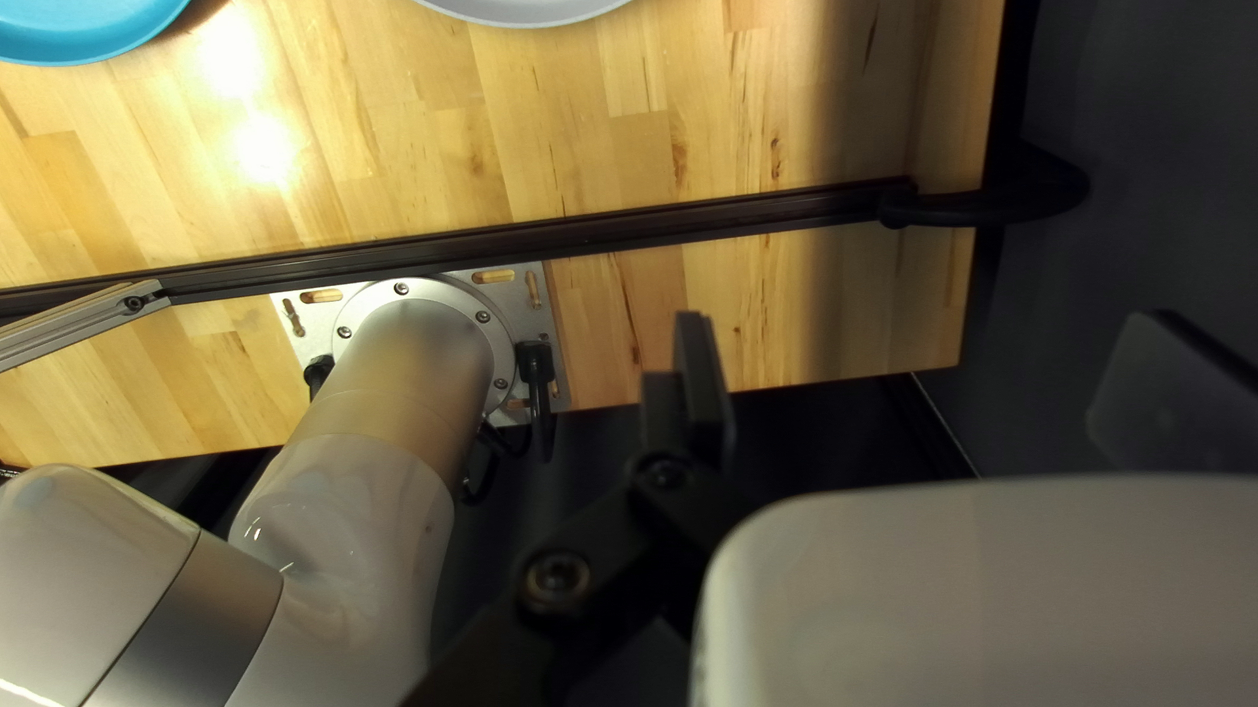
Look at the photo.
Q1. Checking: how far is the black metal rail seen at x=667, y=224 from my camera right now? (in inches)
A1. 17.4 inches

